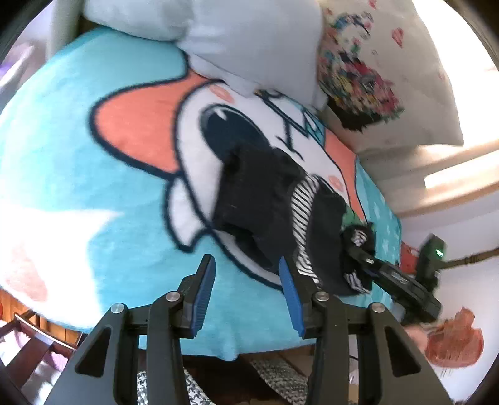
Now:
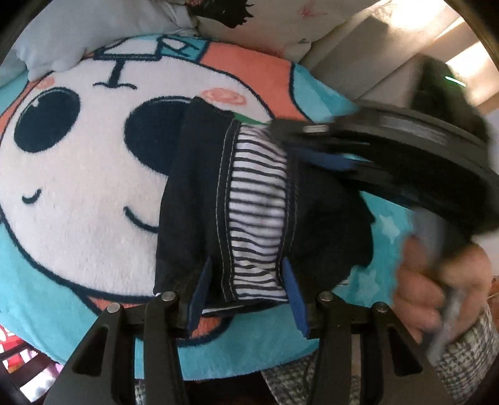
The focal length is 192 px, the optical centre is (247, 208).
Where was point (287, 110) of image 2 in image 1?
[354, 196]
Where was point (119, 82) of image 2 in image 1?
[293, 147]
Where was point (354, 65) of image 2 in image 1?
[387, 163]
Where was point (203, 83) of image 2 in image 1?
[329, 171]
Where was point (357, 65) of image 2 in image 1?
[389, 163]
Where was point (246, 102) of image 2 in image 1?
[343, 190]
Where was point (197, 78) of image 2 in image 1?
[326, 164]
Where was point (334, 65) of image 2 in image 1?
[375, 160]
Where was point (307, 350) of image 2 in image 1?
hidden
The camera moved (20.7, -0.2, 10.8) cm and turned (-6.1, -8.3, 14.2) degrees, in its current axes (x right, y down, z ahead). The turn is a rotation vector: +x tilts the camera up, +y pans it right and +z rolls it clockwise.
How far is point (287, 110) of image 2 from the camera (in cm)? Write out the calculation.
In image 1: (354, 196)
Lens distortion: too large to triangulate
Estimated depth ≈ 21.0 cm
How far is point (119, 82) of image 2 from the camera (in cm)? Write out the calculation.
In image 1: (293, 147)
Lens distortion: too large to triangulate
Estimated depth ≈ 13.2 cm
